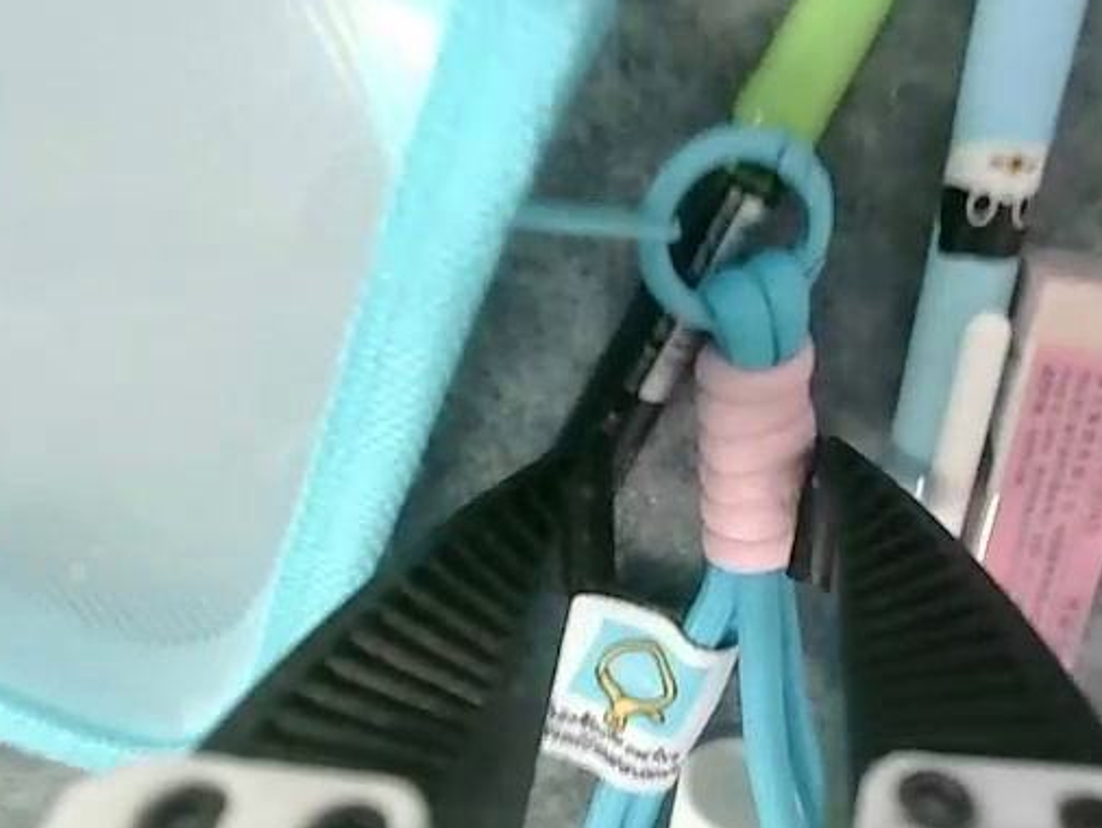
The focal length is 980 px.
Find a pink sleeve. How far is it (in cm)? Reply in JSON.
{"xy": [758, 447], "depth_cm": 12.1}
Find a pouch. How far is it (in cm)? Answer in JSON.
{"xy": [218, 227], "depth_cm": 12.5}
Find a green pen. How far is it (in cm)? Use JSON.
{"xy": [826, 20], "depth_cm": 11.4}
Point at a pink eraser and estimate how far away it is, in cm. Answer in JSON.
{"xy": [1087, 447], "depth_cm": 12.4}
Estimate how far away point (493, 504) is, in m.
0.115
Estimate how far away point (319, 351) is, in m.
0.130
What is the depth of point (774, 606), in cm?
12.9
